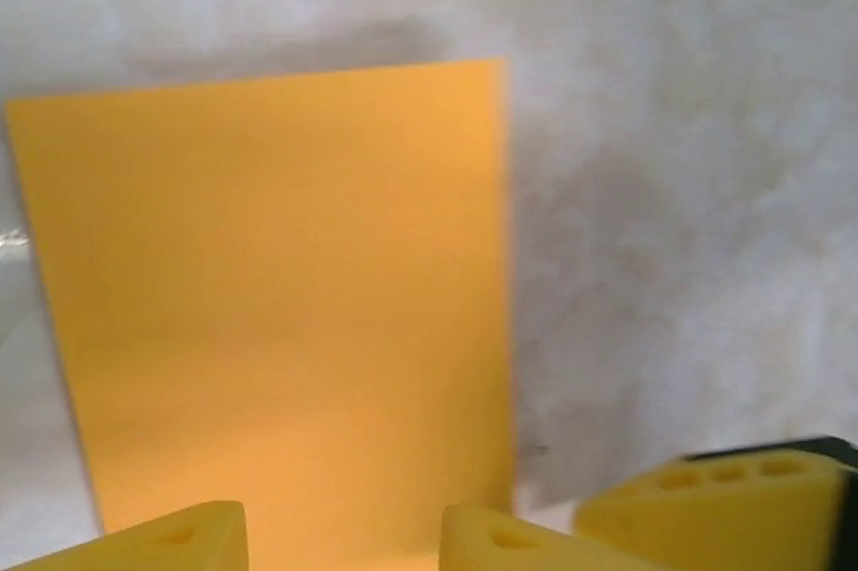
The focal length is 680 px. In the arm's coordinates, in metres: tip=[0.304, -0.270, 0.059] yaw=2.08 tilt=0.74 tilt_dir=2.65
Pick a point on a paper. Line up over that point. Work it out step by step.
Paper: pixel (272, 259)
Spot straight below the gripper: (204, 452)
Gap right in the picture ≈ 0.014 m
Gap up in the picture ≈ 0.037 m
Picture right, in the arm's axes = (cos(yaw), sin(yaw)) = (cos(2.08), sin(2.08)) = (-0.487, 0.873)
Picture up, in the arm's axes = (-sin(yaw), cos(yaw)) = (-0.873, -0.487)
Move = gap right × picture right + gap up × picture up = 0.014 × (-0.487, 0.873) + 0.037 × (-0.873, -0.487) = (-0.039, -0.006) m
Goal = tip + move = (0.304, -0.270) + (-0.039, -0.006) = (0.265, -0.276) m
Length of the move = √((-0.039)² + (-0.006)²) = 0.039 m
Lined up to begin with (within 0.02 m)? 0.039 ≥ 0.02, so no
